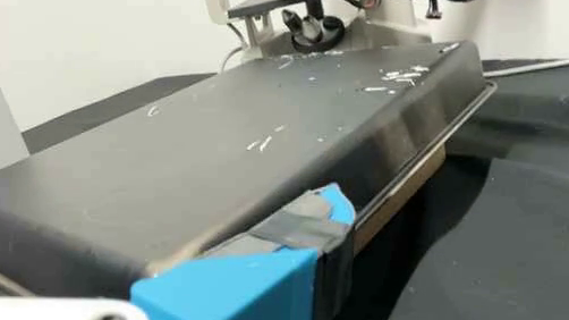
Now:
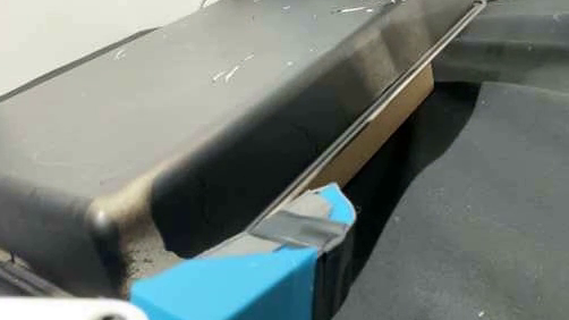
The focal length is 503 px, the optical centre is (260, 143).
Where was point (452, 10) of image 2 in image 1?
[466, 92]
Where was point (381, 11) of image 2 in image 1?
[402, 93]
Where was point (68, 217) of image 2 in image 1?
[124, 277]
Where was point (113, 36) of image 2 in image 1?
[132, 81]
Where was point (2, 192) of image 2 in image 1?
[56, 246]
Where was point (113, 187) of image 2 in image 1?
[165, 252]
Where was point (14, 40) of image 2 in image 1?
[38, 80]
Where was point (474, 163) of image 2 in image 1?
[485, 239]
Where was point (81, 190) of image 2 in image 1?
[135, 251]
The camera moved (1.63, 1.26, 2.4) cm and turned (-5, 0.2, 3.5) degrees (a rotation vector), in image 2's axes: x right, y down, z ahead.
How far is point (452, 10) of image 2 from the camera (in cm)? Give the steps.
In image 1: (466, 92)
Lens distortion: small
With the camera's turn undone = (466, 92) rotated by (5, -0.2, -3.5) degrees = (462, 35)
Shift in y = 35 − 10 = 25 px
Pixels from centre = 35 − 143 = -108 px
Depth = (focal length × move down − pixels from centre × move ahead) ÷ shift = (503 × 1.26 − (-108) × 2.4) ÷ 25 = (633.78 − (-259.2)) ÷ 25 = 892.98 ÷ 25 = 35.7 cm
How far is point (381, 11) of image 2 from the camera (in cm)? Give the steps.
In image 1: (402, 93)
Lens distortion: small
With the camera's turn undone = (402, 93) rotated by (5, -0.2, -3.5) degrees = (397, 40)
Shift in y = 40 − 11 = 29 px
Pixels from centre = 40 − 143 = -103 px
Depth = (focal length × move down − pixels from centre × move ahead) ÷ shift = (503 × 1.26 − (-103) × 2.4) ÷ 29 = (633.78 − (-247.2)) ÷ 29 = 880.98 ÷ 29 = 30.4 cm
